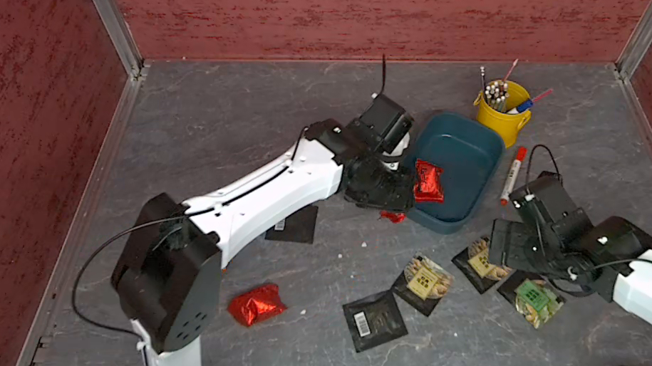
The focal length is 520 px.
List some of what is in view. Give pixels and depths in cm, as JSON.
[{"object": "black barcode tea bag", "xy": [373, 320], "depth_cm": 85.8}]
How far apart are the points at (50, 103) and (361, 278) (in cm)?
64.9
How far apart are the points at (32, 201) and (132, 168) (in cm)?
19.5
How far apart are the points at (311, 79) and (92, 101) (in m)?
0.470
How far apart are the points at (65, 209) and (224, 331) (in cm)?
41.2
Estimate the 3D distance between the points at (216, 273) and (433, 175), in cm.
58.9
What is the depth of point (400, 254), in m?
0.934
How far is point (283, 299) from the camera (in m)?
0.882
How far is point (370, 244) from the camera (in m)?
0.945
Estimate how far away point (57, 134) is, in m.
0.973
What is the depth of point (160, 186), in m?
1.026
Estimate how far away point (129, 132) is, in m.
1.118
